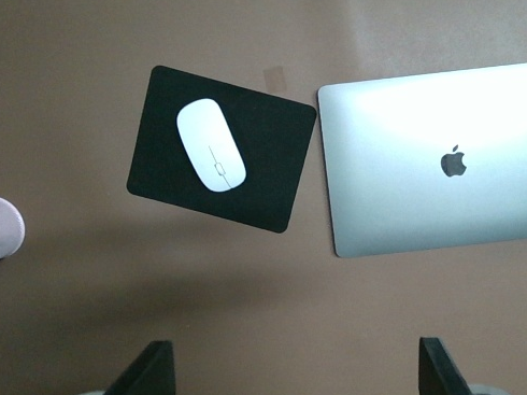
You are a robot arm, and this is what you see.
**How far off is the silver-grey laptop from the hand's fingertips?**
I'd put it at 39.2 centimetres.

